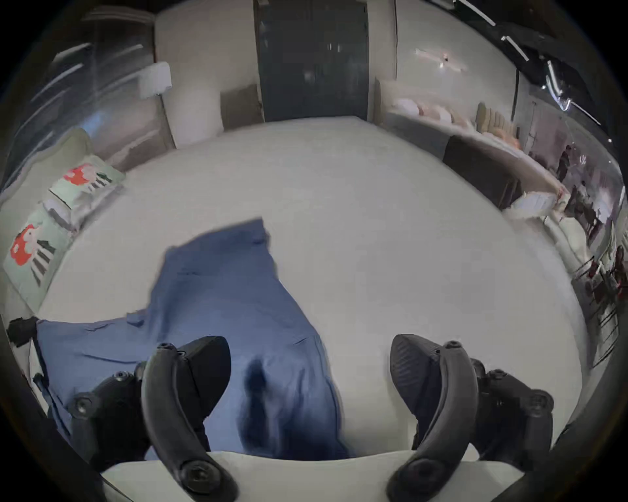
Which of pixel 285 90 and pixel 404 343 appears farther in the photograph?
pixel 285 90

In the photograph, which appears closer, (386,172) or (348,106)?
(386,172)

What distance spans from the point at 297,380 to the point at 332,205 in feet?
0.771

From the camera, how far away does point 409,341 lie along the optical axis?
86 millimetres

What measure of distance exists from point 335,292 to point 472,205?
35.5cm

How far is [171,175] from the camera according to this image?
0.467m

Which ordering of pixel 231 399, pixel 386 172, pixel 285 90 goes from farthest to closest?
pixel 285 90 → pixel 386 172 → pixel 231 399

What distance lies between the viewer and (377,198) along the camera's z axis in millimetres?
290

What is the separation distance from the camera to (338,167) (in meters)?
0.377

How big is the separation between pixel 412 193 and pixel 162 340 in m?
0.425

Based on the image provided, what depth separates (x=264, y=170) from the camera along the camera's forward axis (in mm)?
385

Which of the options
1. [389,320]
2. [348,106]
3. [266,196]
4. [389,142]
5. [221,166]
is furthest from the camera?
[348,106]

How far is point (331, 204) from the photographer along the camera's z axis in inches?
10.98

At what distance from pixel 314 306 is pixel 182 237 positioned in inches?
9.15

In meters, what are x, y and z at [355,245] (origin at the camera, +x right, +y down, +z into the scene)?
(0.050, -0.008, 0.220)

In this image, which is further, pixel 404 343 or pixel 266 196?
pixel 266 196

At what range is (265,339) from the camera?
14.1 cm

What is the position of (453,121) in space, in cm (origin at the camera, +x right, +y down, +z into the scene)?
(196.1, -183.5, 167.8)

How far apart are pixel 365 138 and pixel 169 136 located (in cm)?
260.8

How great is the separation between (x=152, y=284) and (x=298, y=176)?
0.315 m

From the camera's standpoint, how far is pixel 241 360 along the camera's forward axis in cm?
12.7

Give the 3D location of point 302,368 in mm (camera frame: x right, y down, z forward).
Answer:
(-9, 90, 125)

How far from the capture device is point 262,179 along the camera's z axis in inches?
13.85
